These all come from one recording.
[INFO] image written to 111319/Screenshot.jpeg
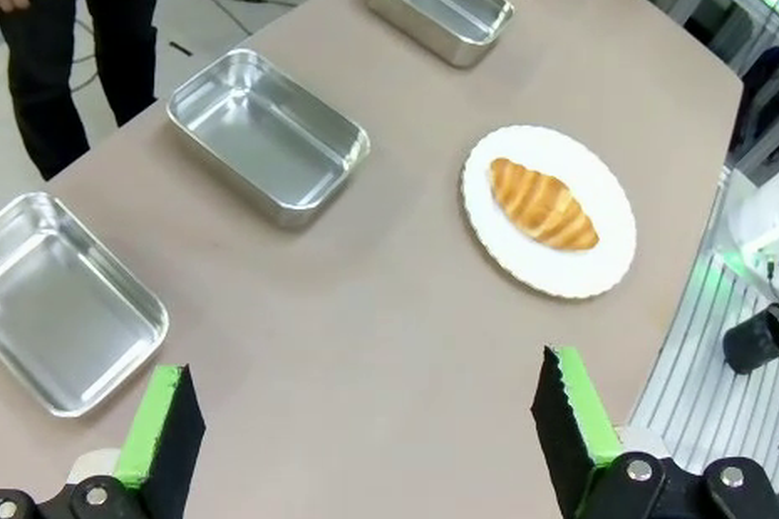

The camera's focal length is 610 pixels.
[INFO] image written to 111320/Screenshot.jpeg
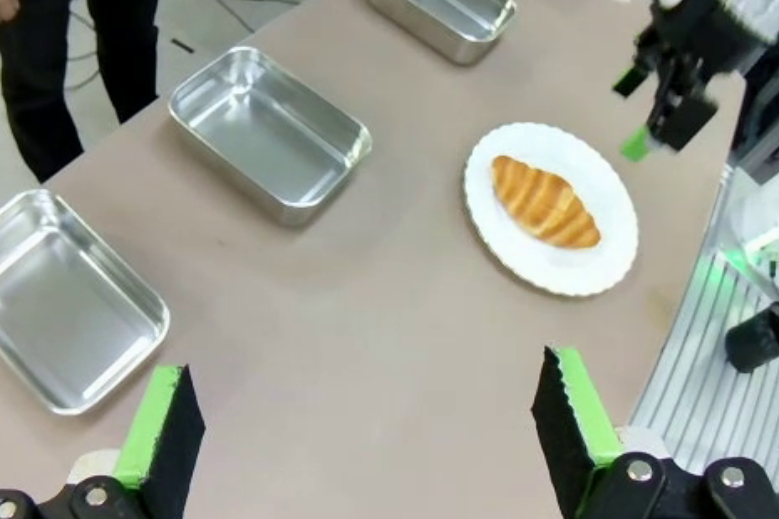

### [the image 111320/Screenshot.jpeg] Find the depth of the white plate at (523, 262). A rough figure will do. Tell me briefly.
Approximately 24 in.

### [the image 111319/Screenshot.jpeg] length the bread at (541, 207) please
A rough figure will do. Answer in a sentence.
It's 6 in long.

